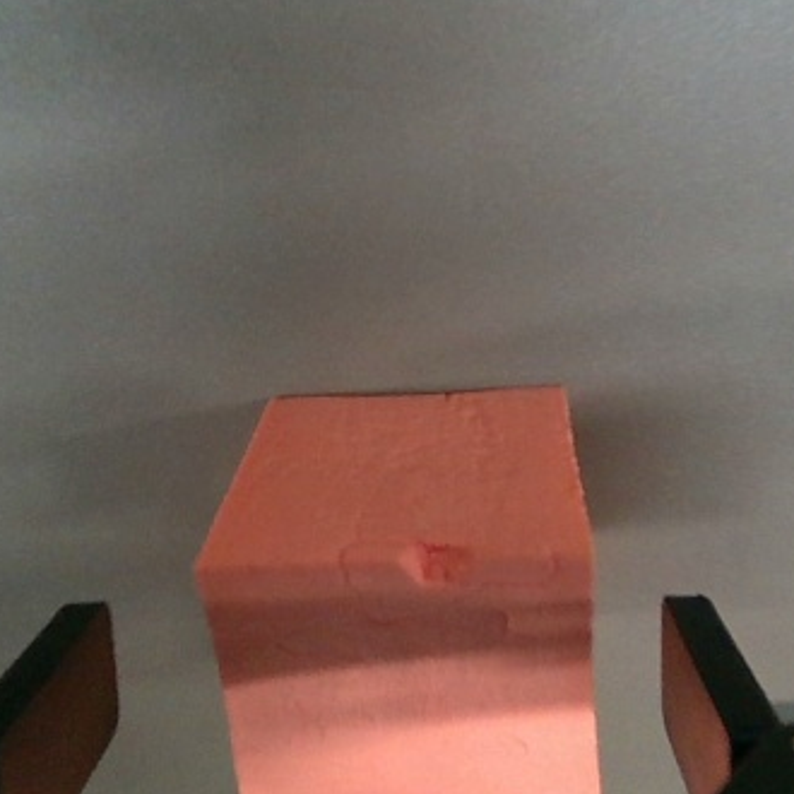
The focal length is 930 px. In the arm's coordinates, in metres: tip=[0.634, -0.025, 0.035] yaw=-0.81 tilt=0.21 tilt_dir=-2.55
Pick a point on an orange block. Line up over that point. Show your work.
Orange block: at (410, 638)
Spot straight below the gripper: (389, 616)
Gap right in the image ≈ 0.005 m
Gap up in the image ≈ 0.012 m, ignoring height (the point only appears below the landing spot because of the viewpoint)
Image right, in the arm's axes = (cos(yaw), sin(yaw)) = (cos(-0.81), sin(-0.81)) = (0.689, -0.724)
Image up, in the arm's axes = (-sin(yaw), cos(yaw)) = (0.724, 0.689)
Move = gap right · image right + gap up · image up = 0.005 · (0.689, -0.724) + 0.012 · (0.724, 0.689) = (0.012, 0.005) m
Target = tip + move = (0.634, -0.025) + (0.012, 0.005) = (0.646, -0.020) m
Distance to move = √(0.012² + 0.005²) = 0.013 m
Already lined up (within 0.02 m)? 0.013 < 0.02, so yes
